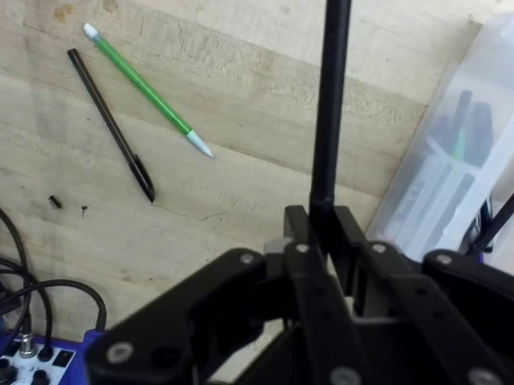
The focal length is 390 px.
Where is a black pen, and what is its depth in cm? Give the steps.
Pixel: (132, 158)
Edge pixels: (72, 48), (154, 198)
Span in the image = √((154 − 72)² + (198 − 48)²) = 171 px
True span ≈ 14.4 cm
Distance = focal length × true span / span in the image = 390 × 14.4 / 171 = 32.8 cm
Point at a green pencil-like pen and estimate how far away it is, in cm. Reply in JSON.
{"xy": [104, 46], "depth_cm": 31.9}
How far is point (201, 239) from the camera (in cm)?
39.9
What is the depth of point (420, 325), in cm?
8.7
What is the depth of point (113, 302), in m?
0.443
